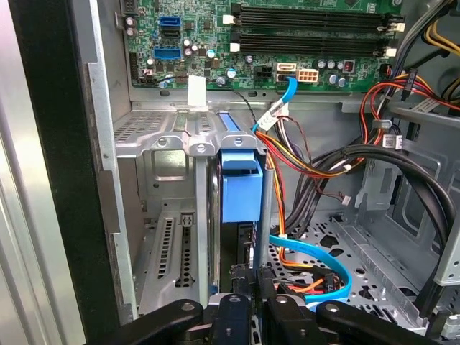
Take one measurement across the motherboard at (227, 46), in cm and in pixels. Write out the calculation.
Actual size: about 24.3 cm
Endpoints: (126, 46), (394, 46)
Apparent size = 394 - 126 = 268 px
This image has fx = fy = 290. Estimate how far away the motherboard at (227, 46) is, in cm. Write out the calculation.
Depth = focal length * actual size / apparent size = 290 * 24.3 / 268 = 26.3 cm
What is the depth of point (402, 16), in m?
0.254
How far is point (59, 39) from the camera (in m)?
0.103
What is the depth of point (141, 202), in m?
0.315
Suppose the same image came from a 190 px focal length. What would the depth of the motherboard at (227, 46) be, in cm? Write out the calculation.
Depth = focal length * actual size / apparent size = 190 * 24.3 / 268 = 17.2 cm
